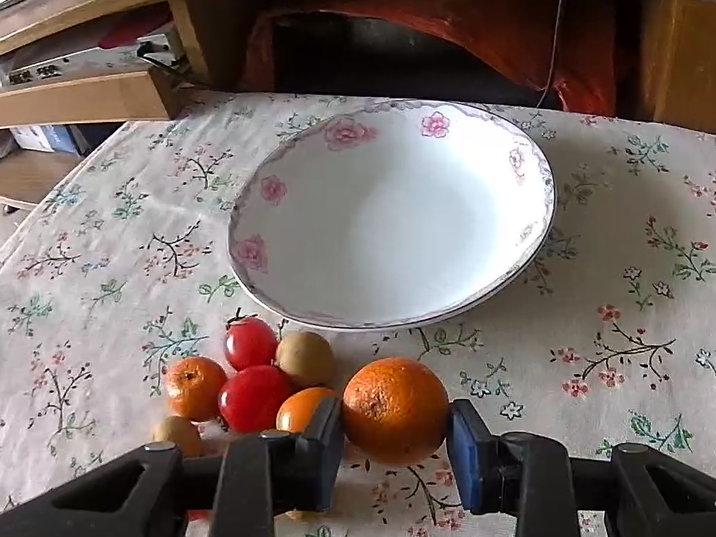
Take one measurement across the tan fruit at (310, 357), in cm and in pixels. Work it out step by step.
Real size ~ 2.8 cm
Endpoints: (275, 363), (333, 354)
Size in the image = sqrt((333 - 275)**2 + (363 - 354)**2) = 59 px
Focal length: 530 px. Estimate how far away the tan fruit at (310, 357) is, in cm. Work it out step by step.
Depth = focal length * real size / size in the image = 530 * 2.8 / 59 = 25.2 cm
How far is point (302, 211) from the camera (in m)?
0.32
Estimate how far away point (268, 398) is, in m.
0.23
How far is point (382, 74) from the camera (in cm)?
47.0
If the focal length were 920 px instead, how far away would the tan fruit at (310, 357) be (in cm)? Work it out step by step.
Depth = focal length * real size / size in the image = 920 * 2.8 / 59 = 43.7 cm
